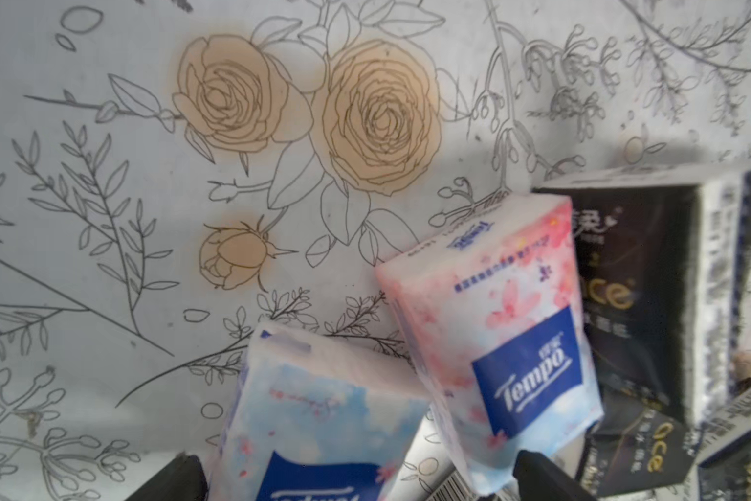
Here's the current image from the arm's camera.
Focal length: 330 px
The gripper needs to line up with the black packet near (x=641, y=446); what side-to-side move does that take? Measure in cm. right: 10.9 cm
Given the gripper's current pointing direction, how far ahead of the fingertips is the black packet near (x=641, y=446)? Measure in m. 0.023 m
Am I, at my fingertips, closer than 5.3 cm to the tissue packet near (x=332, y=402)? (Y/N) Y
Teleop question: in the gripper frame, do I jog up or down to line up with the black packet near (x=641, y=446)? down
